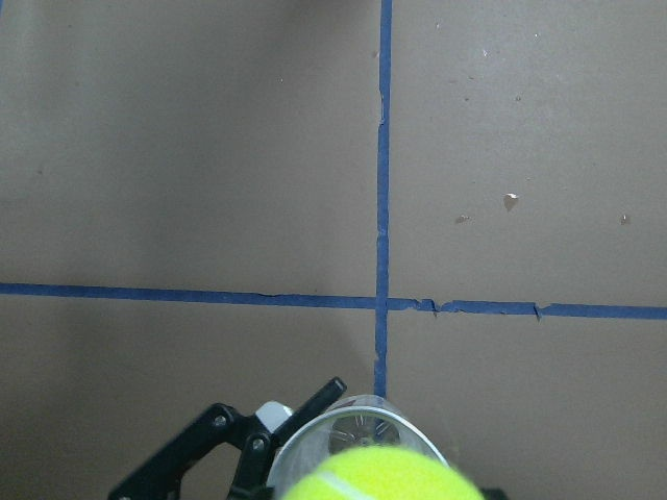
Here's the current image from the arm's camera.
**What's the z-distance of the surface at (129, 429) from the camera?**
15.8 inches

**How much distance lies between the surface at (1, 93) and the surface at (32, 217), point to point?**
5.3 inches

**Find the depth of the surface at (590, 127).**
16.6 inches

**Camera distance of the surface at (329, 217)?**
16.6 inches

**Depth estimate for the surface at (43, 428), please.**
16.0 inches

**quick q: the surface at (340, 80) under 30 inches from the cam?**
yep

